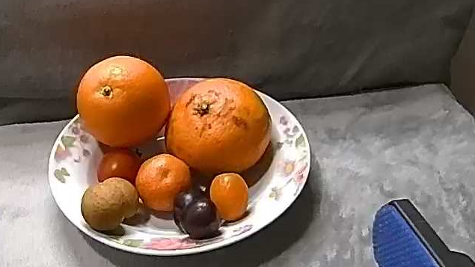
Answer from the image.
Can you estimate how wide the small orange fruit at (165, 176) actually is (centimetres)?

I'd say 2.9 cm.

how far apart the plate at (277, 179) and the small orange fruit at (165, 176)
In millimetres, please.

Around 75 mm.

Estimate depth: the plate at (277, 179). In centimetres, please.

Estimated at 29.5 cm.

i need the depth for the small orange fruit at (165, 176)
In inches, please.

It's 11.3 in away.

